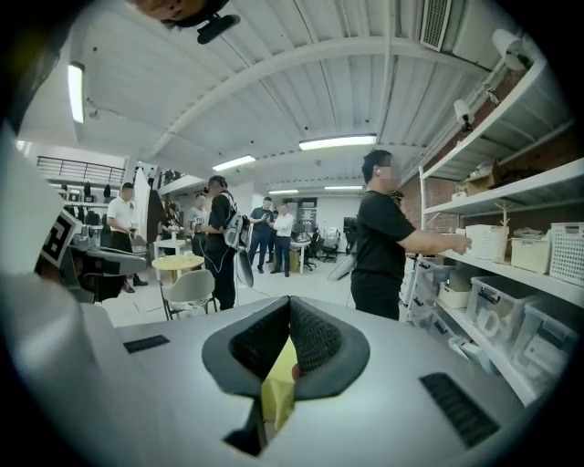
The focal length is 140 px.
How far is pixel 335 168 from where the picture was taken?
139.63 inches

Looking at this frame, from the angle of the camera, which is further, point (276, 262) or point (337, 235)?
point (337, 235)

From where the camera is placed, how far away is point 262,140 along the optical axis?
8.004ft

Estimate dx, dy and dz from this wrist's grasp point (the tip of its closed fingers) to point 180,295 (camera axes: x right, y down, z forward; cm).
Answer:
(-84.7, 45.0, 71.9)

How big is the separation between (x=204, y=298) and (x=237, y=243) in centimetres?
59.7

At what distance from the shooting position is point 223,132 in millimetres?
2085

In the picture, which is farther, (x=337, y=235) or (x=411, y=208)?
(x=337, y=235)

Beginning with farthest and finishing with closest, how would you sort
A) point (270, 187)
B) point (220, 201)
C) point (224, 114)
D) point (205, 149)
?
point (270, 187) → point (205, 149) → point (224, 114) → point (220, 201)

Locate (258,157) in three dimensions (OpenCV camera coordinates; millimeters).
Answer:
(-822, -1814, 3140)

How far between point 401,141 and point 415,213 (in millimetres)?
1609

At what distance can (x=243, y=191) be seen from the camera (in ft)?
16.18

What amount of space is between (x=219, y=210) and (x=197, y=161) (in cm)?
317.9

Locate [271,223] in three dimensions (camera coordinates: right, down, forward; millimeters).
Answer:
(-475, -172, 3180)

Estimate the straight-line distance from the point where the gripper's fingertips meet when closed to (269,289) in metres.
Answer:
2.47

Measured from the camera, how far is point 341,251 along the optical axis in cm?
513.7

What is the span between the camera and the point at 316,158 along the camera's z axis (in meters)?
2.99

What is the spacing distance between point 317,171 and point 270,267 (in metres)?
3.08

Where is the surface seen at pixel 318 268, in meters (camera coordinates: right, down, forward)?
(0.741, 1.050, 3.666)

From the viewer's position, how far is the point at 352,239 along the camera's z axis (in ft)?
12.21

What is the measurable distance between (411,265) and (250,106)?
346.3 cm

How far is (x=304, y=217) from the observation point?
17.510 ft

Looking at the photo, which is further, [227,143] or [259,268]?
[259,268]

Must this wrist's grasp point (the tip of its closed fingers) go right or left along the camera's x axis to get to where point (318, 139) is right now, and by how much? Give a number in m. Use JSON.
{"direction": "right", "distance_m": 0.405}

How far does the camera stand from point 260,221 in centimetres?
296.5

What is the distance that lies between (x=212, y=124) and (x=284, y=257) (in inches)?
119.70

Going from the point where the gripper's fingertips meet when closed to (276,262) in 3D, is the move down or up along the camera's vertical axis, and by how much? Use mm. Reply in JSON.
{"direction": "down", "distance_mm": 705}

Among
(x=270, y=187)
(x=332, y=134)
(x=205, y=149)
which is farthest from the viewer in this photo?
(x=270, y=187)
